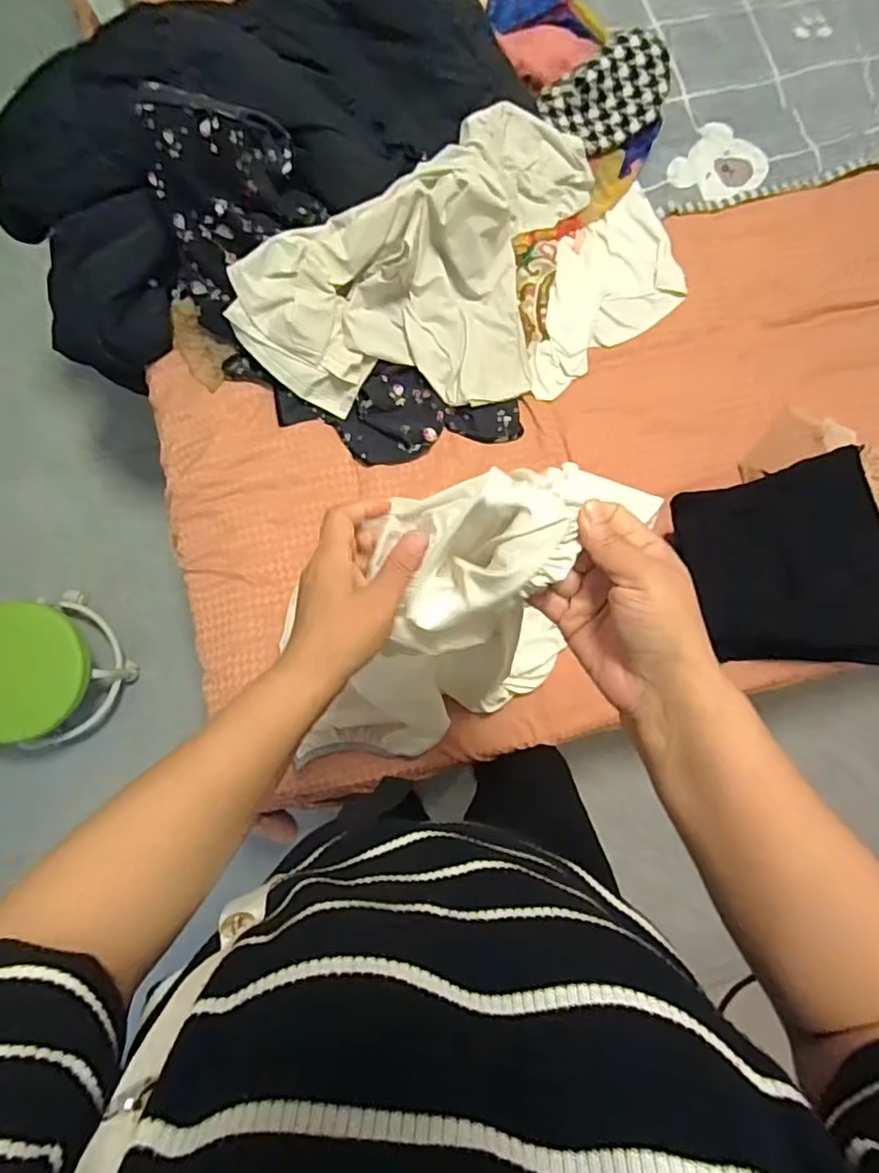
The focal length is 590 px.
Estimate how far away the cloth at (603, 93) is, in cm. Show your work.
Edges: (557, 130), (664, 43)
Actual size ≈ 19.3 cm
Size in the image = √((664 − 557)² + (130 − 43)²) = 138 px
Depth = focal length × actual size / size in the image = 590 × 19.3 / 138 = 82.5 cm
